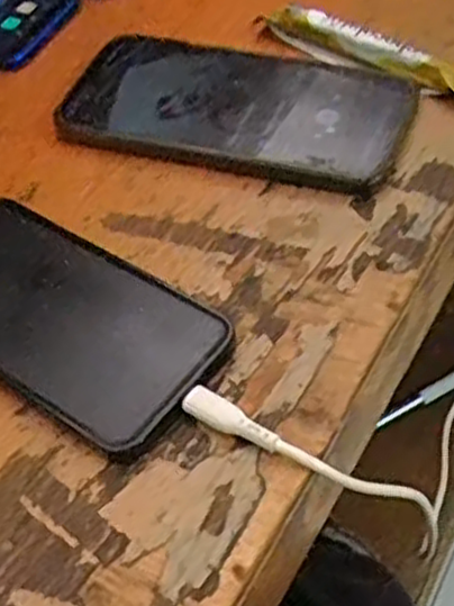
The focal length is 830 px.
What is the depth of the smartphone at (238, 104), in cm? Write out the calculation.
Edge pixels: (74, 83), (405, 141)
Real size across the line of sight: about 16.5 cm
Size in the image = sqrt((405 - 74)^2 + (141 - 83)^2) = 336 px
Distance = focal length * real size / size in the image = 830 * 16.5 / 336 = 40.8 cm
